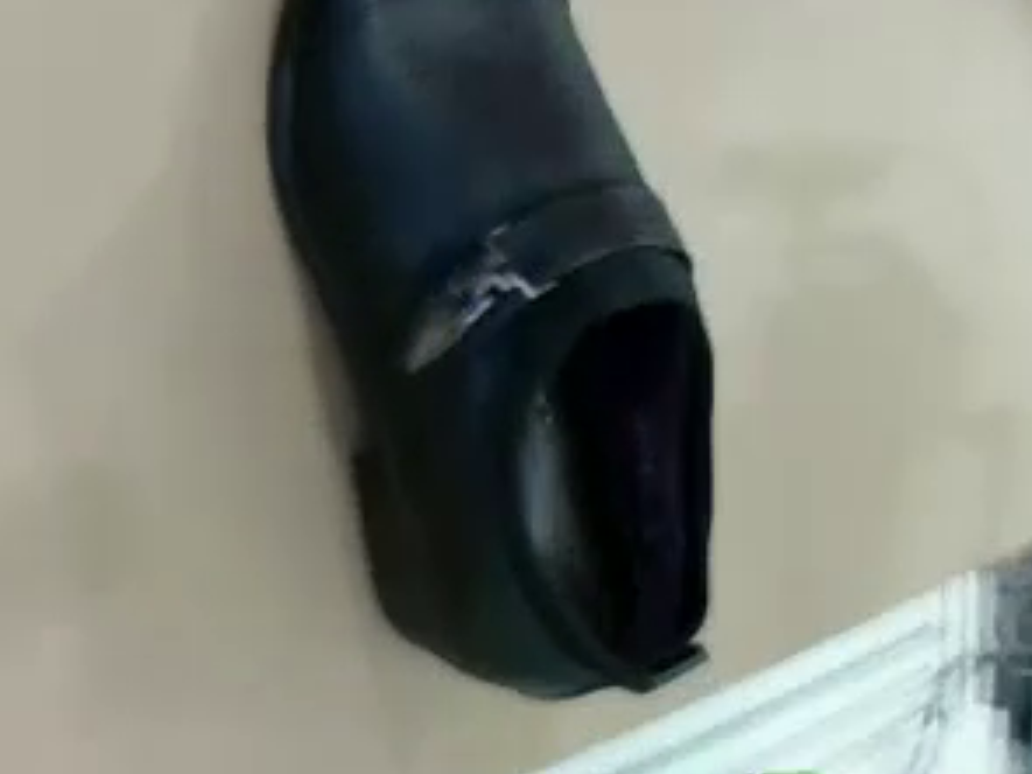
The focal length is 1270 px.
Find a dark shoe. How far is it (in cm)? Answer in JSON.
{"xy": [484, 239], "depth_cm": 32.4}
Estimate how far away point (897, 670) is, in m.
0.802
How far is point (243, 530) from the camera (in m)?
0.372
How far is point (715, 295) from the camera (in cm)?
47.1
